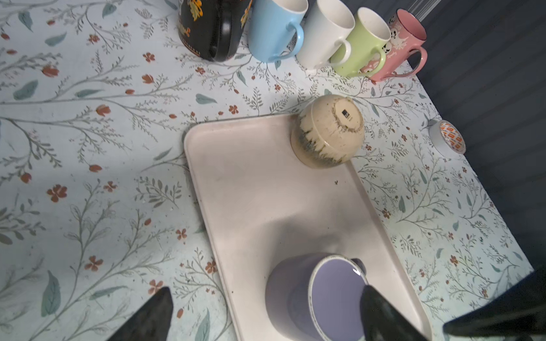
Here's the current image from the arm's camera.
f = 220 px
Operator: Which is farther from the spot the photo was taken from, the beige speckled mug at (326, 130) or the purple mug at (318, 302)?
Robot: That would be the beige speckled mug.
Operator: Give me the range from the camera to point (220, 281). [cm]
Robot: Somewhere near 24.8 cm.
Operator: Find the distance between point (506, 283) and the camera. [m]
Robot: Depth: 0.459 m.
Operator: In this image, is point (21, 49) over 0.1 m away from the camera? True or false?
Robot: True.
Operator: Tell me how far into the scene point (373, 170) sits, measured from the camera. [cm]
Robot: 43.2 cm from the camera.
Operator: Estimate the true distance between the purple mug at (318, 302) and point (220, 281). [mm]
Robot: They're about 119 mm apart.
